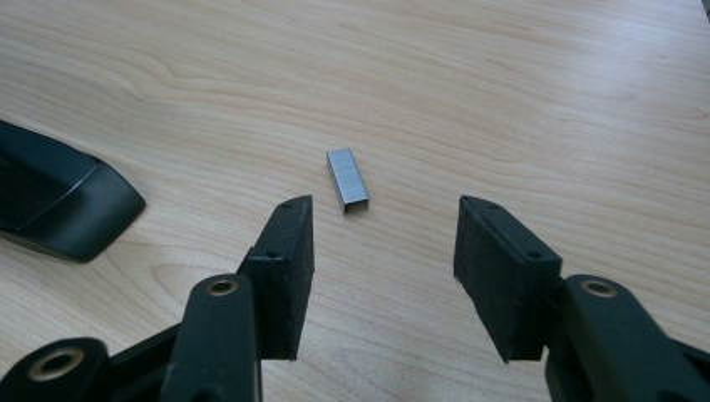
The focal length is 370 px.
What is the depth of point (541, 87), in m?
0.243
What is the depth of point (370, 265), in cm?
16.3
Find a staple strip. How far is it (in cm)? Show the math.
Position in the image: (347, 178)
Endpoints: (335, 184), (360, 175)
Apparent size = √((360 - 335)² + (184 - 175)²) = 27 px
True size ≈ 1.3 cm
Distance from the camera = focal length × true size / apparent size = 370 × 1.3 / 27 = 17.8 cm
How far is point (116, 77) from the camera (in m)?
0.238
